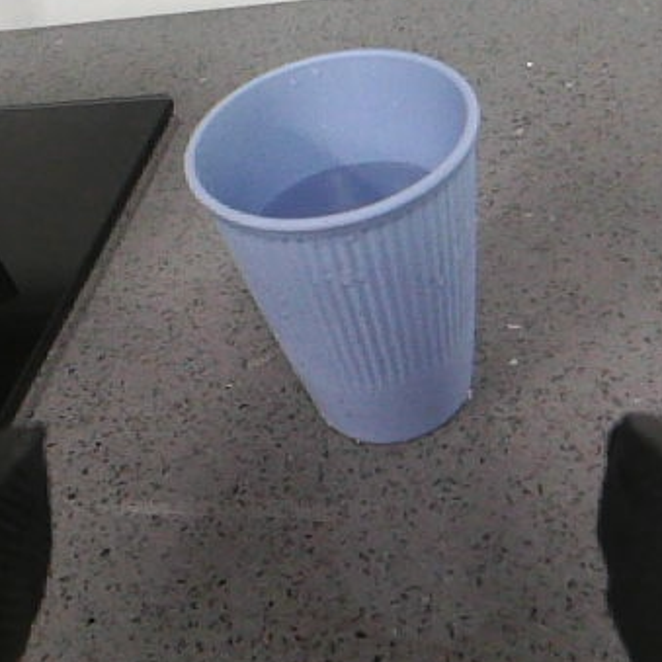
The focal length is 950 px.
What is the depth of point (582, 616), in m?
0.257
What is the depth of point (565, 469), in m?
0.291
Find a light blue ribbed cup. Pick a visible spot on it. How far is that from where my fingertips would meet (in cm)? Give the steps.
Where the fingertips would meet: pixel (341, 489), depth ≈ 11.7 cm
Light blue ribbed cup: pixel (331, 170), depth ≈ 31.1 cm
Ahead = object depth - fingertip depth = 31.1 - 11.7 = 19.4 cm
Right of the fingertips ≈ -0.2 cm
Down from the fingertips ≈ -5.1 cm
Straight-line distance = √(ahead² + right² + down²) = √(19.4² + (-0.2)² + (-5.1)²) = 20.1 cm
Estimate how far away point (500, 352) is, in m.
0.331
